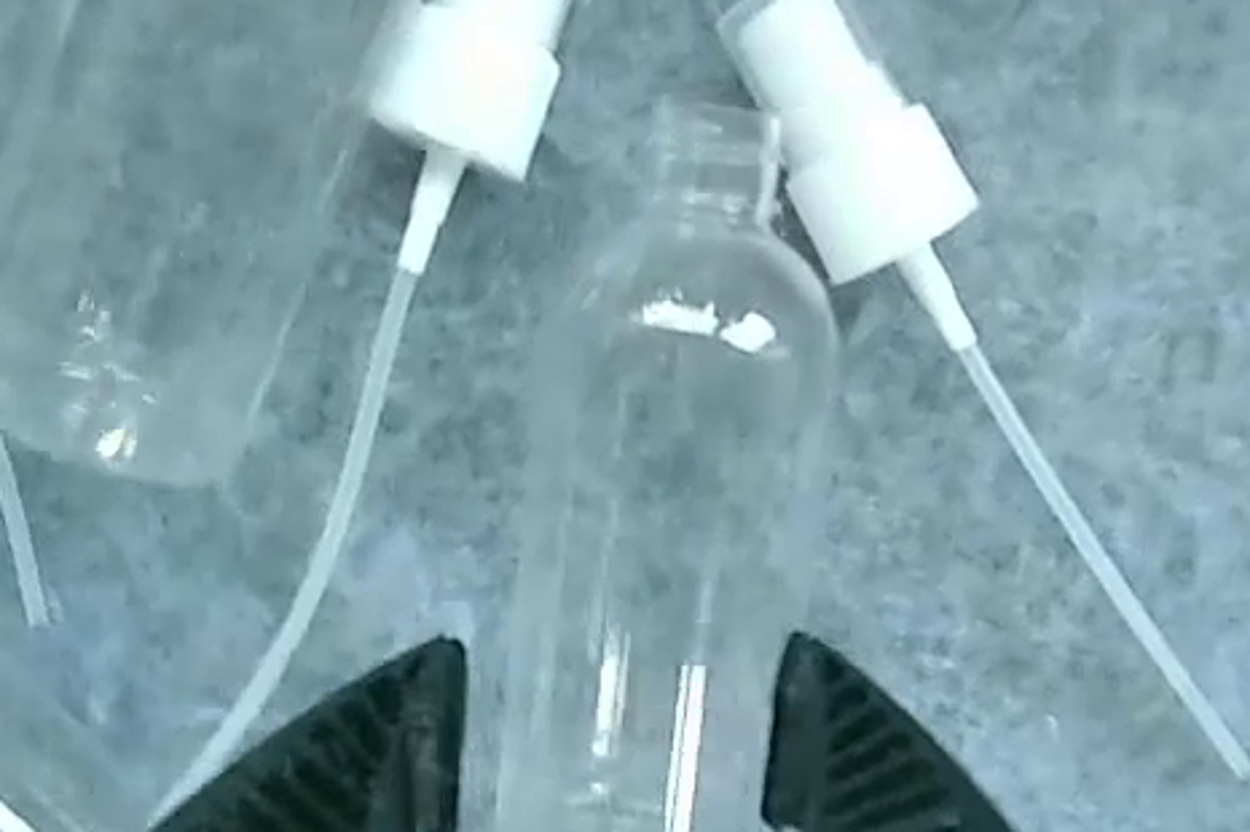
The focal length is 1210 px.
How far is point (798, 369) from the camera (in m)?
0.190
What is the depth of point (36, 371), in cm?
18.8
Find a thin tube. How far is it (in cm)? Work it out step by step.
Location: (1079, 532)
Endpoints: (962, 350), (1247, 780)
Span in the image = √((1247 - 962)² + (780 - 350)²) = 516 px
True span ≈ 8.9 cm
Distance from the camera = focal length × true span / span in the image = 1210 × 8.9 / 516 = 20.9 cm
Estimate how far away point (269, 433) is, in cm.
19.0
